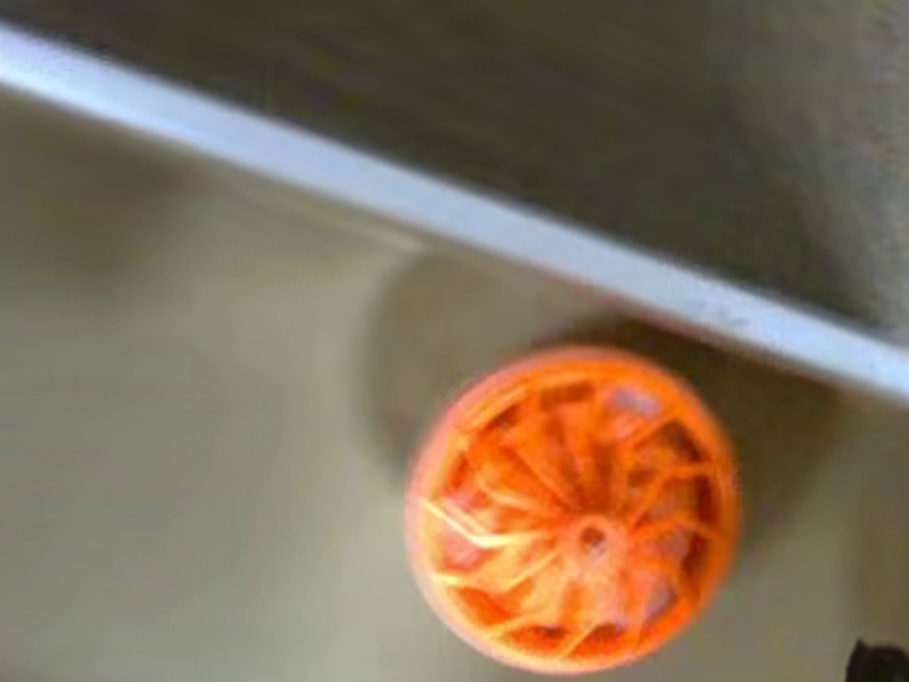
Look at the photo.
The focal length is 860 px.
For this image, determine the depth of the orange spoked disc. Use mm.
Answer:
about 136 mm
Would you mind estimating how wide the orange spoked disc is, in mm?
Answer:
about 54 mm
